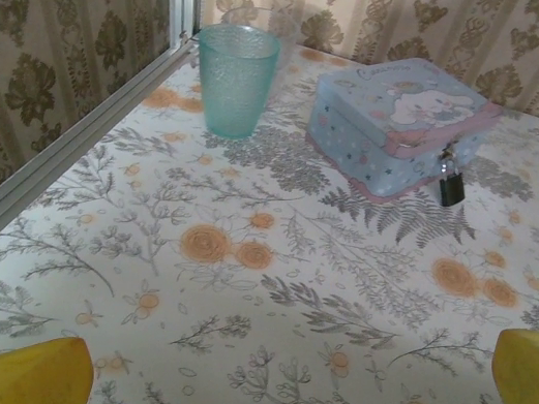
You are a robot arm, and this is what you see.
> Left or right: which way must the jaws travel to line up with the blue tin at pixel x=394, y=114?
right
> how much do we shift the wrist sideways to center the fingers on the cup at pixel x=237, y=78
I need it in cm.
That's 4.6 centimetres left.
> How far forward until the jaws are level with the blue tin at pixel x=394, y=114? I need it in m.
0.314 metres in the pointing direction.
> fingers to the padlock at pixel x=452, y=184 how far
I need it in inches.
14.4 inches in a straight line.
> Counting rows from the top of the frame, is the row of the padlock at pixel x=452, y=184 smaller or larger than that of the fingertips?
The row number is smaller for the padlock at pixel x=452, y=184.
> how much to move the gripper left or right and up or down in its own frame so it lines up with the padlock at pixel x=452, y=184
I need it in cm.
It's 17.0 centimetres right and 8.7 centimetres down in the gripper's frame.
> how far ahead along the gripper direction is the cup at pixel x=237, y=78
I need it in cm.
31.3 centimetres in the pointing direction.
